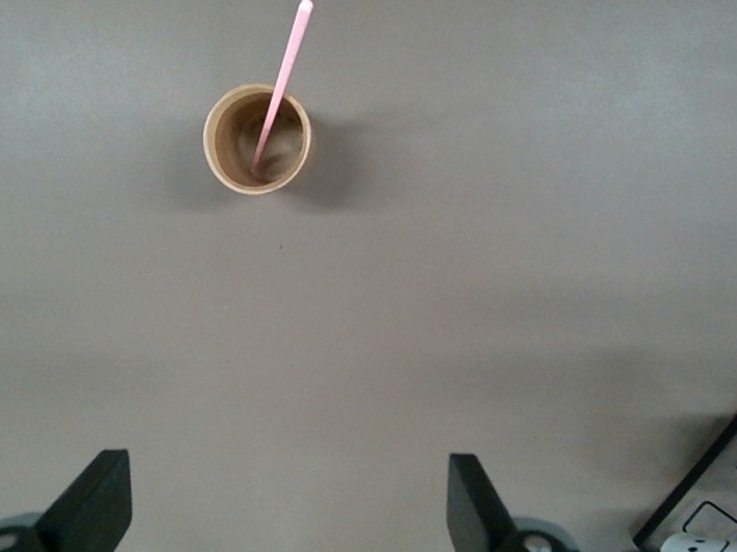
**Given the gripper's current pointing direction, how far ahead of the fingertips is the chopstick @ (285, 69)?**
~226 millimetres

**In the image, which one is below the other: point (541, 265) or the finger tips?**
the finger tips

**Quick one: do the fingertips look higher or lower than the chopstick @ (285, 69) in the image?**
lower

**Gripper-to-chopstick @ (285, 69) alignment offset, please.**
18 millimetres left, 170 millimetres up

